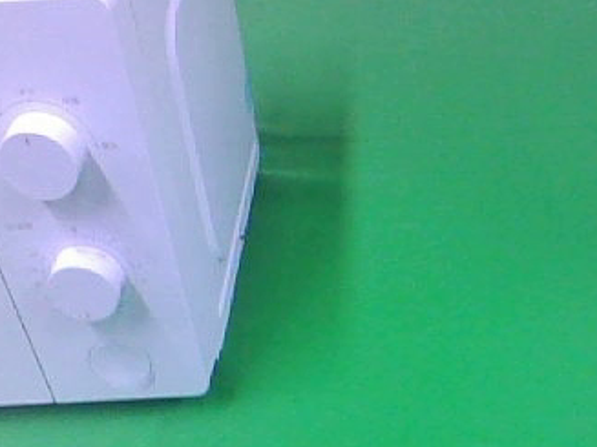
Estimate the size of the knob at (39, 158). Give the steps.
True size ≈ 4.0 cm
Edges: (22, 194), (60, 117)
Apparent size = √((60 - 22)² + (194 - 117)²) = 86 px
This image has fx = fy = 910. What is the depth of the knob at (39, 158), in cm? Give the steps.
Distance = focal length · true size / apparent size = 910 · 4.0 / 86 = 42.3 cm
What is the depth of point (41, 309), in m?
0.490
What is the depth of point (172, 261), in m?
0.470
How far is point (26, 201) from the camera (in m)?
0.445
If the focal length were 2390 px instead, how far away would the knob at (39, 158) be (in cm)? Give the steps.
Distance = focal length · true size / apparent size = 2390 · 4.0 / 86 = 111.2 cm
